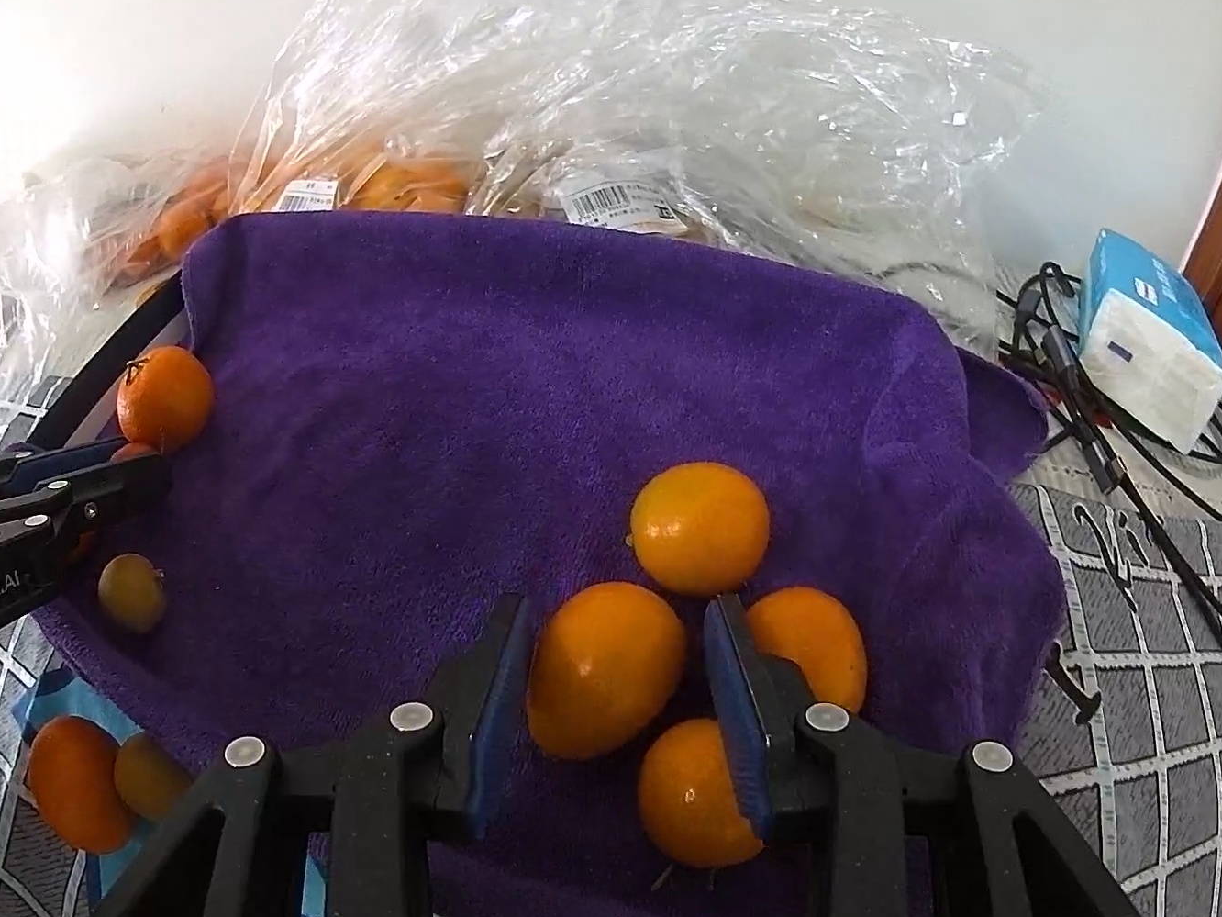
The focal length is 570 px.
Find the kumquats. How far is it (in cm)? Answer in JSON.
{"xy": [699, 524], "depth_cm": 12.8}
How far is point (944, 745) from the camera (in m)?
0.09
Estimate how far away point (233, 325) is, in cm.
21.4
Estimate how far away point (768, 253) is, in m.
0.21
